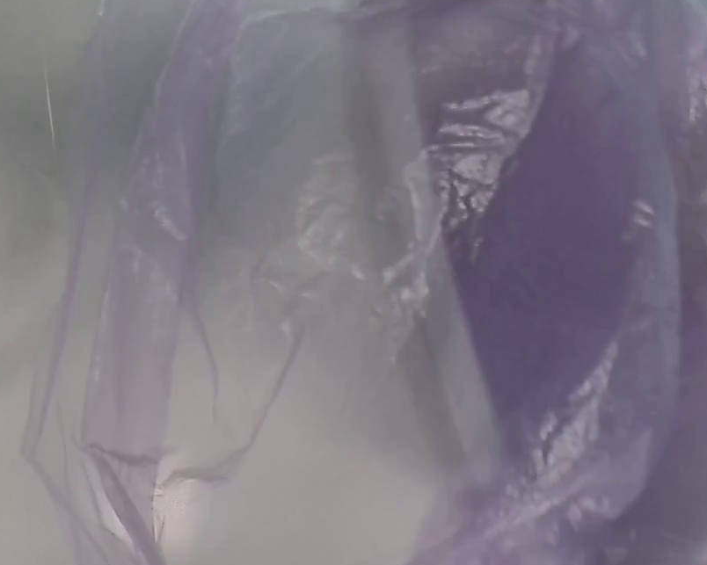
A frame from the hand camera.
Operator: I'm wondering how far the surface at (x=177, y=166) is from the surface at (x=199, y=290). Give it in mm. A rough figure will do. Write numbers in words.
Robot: Seventy-eight millimetres
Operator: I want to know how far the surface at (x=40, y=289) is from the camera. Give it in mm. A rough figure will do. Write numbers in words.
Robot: Two hundred forty-two millimetres
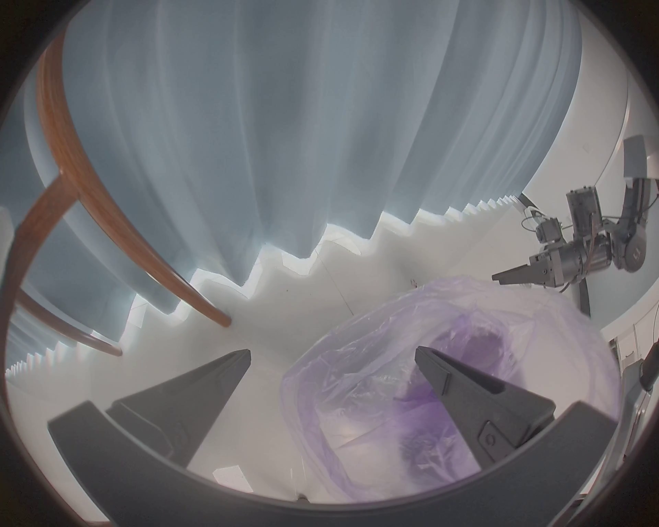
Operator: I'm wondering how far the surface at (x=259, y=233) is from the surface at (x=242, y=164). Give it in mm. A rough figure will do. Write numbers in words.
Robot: One hundred eighty-eight millimetres
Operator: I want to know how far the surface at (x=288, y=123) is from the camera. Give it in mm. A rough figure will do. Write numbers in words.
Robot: Two hundred eleven millimetres
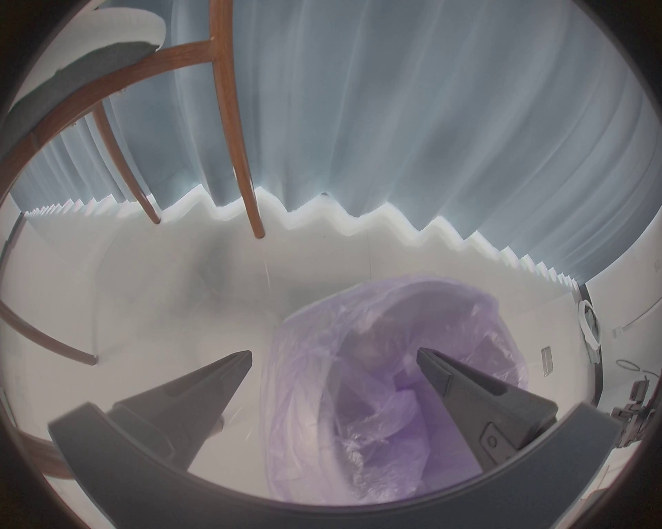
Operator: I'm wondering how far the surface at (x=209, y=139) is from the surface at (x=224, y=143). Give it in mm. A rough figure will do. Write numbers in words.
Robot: Thirty-eight millimetres
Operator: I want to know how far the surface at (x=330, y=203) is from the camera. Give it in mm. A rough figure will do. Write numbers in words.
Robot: Five hundred fifty-six millimetres
